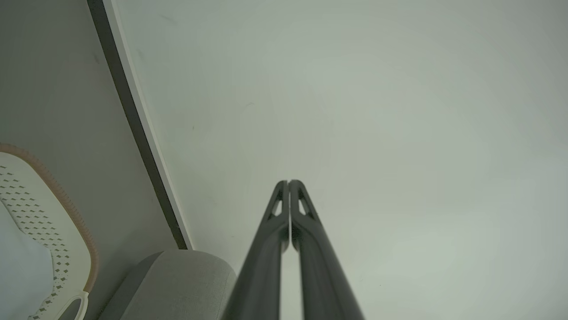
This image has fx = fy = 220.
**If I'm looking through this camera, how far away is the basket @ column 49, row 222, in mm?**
335 mm.

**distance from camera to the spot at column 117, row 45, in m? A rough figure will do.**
0.53 m.

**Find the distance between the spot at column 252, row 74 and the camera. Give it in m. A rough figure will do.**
0.56 m.

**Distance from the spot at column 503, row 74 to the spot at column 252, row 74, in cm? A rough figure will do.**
66 cm.

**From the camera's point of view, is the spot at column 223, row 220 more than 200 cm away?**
No.

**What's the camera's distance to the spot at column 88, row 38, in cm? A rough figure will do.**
50 cm.

